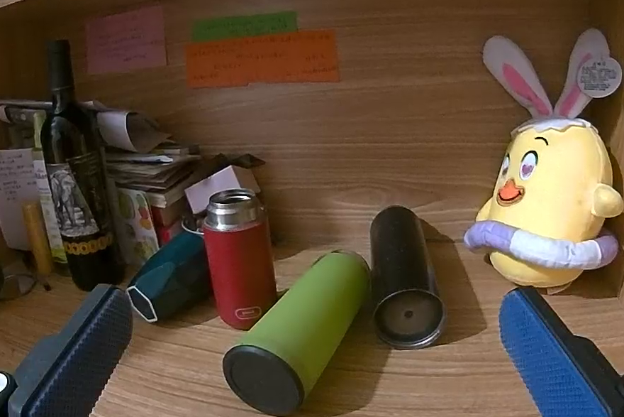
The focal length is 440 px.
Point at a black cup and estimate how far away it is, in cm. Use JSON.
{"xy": [404, 276], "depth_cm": 35.5}
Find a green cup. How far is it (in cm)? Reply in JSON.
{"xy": [301, 331], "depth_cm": 29.9}
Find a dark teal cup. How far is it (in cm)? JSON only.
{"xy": [168, 283], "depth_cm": 39.6}
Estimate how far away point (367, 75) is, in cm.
51.7
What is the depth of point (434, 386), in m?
0.301
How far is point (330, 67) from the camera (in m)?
0.524
